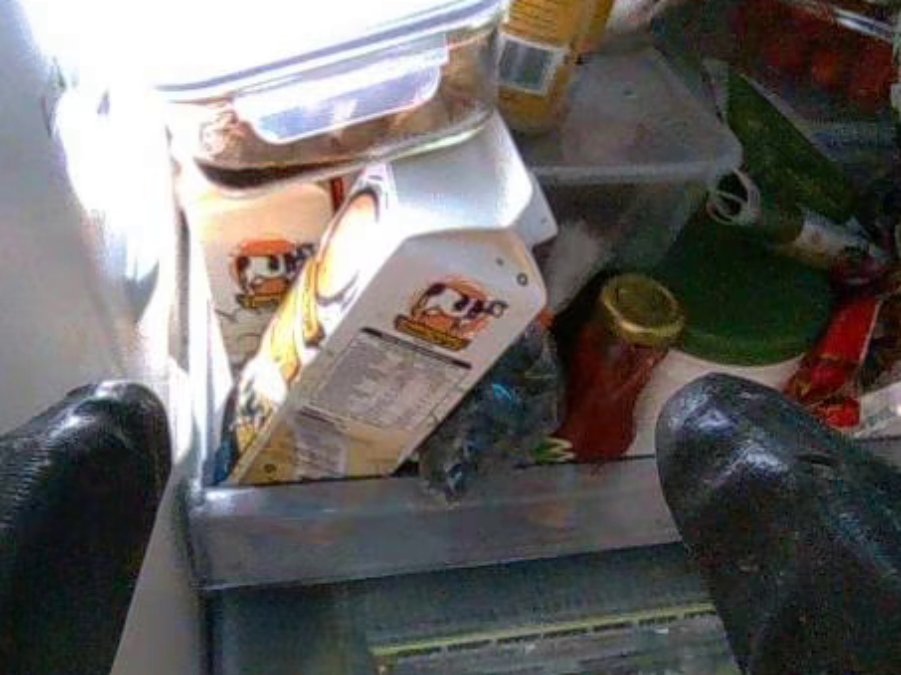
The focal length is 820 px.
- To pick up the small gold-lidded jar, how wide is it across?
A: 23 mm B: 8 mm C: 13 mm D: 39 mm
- D
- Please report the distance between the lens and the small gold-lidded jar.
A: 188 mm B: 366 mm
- B
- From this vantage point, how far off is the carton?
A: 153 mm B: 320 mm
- B
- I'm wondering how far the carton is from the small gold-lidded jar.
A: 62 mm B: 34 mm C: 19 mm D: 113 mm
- D
